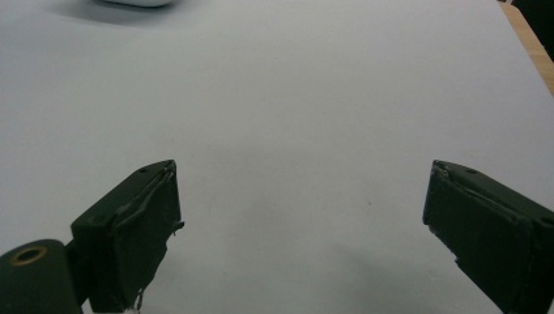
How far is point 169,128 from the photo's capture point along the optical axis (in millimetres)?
171

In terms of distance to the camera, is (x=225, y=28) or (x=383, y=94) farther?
(x=225, y=28)

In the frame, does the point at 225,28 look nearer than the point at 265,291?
No

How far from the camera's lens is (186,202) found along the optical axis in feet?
0.456

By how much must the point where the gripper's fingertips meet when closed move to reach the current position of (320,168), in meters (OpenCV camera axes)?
(0.015, 0.000, 0.041)

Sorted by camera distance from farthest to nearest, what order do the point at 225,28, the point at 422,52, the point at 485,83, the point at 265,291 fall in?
the point at 225,28 > the point at 422,52 > the point at 485,83 > the point at 265,291

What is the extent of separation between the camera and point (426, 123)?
0.176 m

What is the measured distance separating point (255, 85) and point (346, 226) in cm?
11.8

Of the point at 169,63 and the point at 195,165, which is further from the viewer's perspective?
the point at 169,63

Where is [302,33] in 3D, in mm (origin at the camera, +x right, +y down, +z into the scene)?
(23, -111, 255)

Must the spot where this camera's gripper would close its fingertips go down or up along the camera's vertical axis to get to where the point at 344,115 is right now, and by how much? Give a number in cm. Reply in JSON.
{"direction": "up", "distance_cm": 3.3}

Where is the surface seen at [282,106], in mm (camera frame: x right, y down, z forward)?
(4, -33, 186)

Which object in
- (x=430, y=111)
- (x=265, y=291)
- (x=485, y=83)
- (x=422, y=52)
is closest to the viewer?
(x=265, y=291)

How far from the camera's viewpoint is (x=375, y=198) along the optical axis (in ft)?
0.463

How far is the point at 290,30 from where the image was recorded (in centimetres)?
25.8

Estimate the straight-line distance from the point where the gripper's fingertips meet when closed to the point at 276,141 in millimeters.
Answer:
56

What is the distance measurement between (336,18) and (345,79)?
10.4cm

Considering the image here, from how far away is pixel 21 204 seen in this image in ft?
0.446

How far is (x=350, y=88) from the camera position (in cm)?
20.0

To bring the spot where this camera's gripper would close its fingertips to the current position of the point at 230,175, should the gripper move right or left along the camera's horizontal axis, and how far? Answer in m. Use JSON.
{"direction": "left", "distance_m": 0.033}

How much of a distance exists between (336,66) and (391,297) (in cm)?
16.5

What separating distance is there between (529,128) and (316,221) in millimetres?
150

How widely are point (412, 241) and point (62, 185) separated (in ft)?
0.566

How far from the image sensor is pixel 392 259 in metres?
0.121

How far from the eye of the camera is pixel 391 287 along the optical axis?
114mm

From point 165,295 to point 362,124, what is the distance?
0.451ft

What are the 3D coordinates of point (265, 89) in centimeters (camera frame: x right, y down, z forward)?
(-0.7, -4.7, 19.8)
